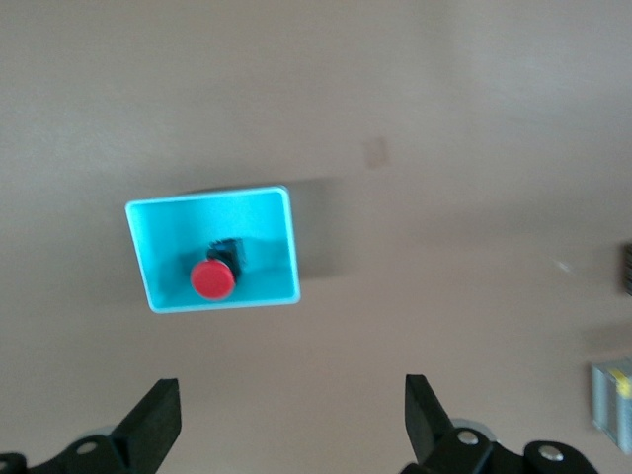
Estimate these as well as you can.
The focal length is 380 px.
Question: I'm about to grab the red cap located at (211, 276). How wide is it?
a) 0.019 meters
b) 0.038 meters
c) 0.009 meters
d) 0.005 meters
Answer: b

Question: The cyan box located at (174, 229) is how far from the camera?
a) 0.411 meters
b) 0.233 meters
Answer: a

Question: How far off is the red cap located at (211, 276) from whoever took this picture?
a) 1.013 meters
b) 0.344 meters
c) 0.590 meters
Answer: b

